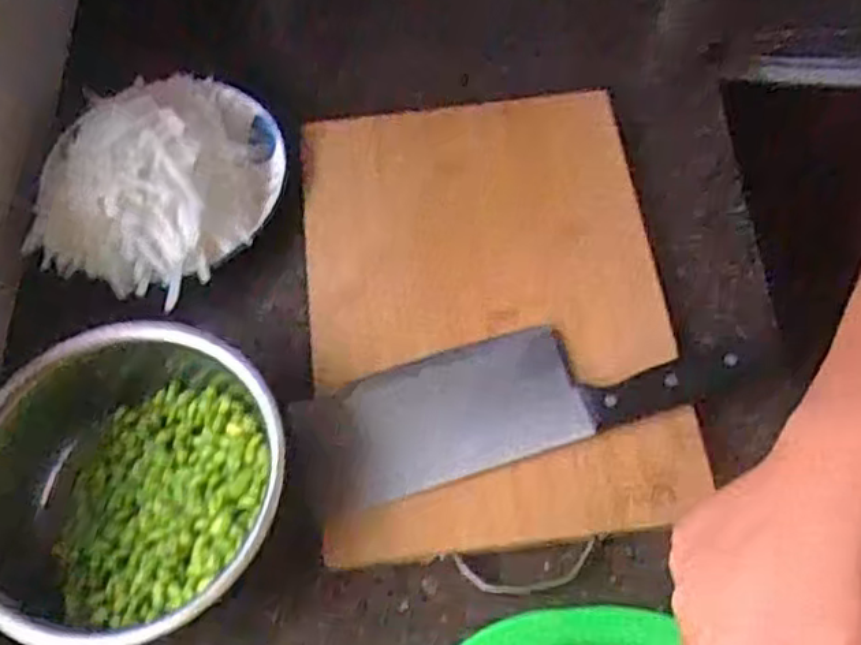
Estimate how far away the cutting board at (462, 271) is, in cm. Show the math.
Opposite edges: (507, 100), (507, 550)
Real size ~ 30.7 cm
Apparent size = 550 - 100 = 450 px
Focal length ~ 850 px
Distance = focal length * real size / apparent size = 850 * 30.7 / 450 = 58.0 cm
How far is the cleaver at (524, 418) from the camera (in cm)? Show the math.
Opposite edges: (304, 495), (771, 344)
Real size ~ 31.3 cm
Apparent size = sqrt((771 - 304)**2 + (495 - 344)**2) = 491 px
Distance = focal length * real size / apparent size = 850 * 31.3 / 491 = 54.2 cm
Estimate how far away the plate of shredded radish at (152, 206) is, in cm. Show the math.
Opposite edges: (208, 77), (119, 299)
Real size ~ 16.8 cm
Apparent size = sqrt((208 - 119)**2 + (299 - 77)**2) = 239 px
Distance = focal length * real size / apparent size = 850 * 16.8 / 239 = 59.7 cm
